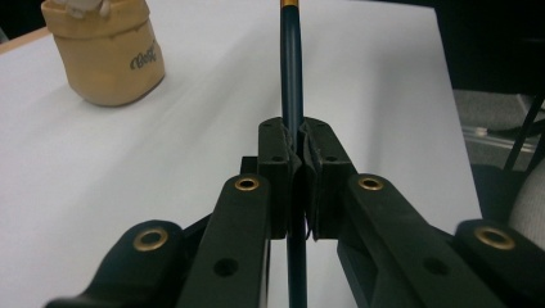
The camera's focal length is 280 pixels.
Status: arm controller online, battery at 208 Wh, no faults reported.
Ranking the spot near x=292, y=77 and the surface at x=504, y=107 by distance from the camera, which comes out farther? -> the surface at x=504, y=107
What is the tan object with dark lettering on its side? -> It looks like a small tan pot or cup-shaped ornament.
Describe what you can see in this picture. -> Your black gripper is holding a thin dark rod, like a pencil or brush handle, above a white table with a tan pot-like object on it.
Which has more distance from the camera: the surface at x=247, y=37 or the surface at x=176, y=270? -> the surface at x=247, y=37
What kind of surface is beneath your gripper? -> A white tabletop.
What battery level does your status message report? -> 208 Wh.
